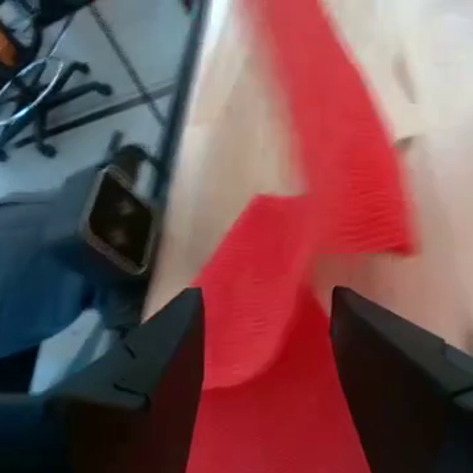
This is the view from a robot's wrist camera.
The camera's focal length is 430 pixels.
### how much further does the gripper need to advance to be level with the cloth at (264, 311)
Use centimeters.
Approximately 5.4 centimeters.

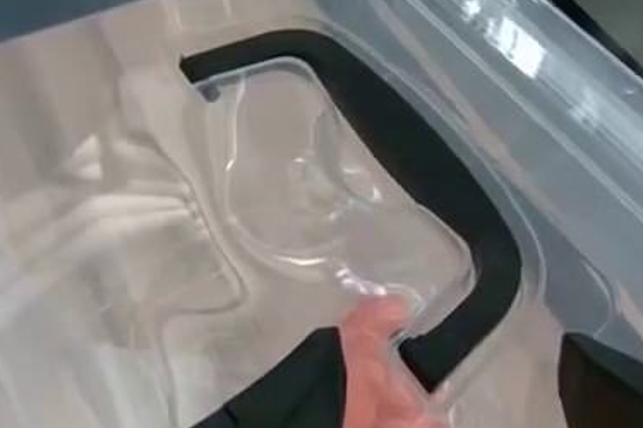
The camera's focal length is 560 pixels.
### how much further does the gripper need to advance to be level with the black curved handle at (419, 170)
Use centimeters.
Approximately 20.9 centimeters.

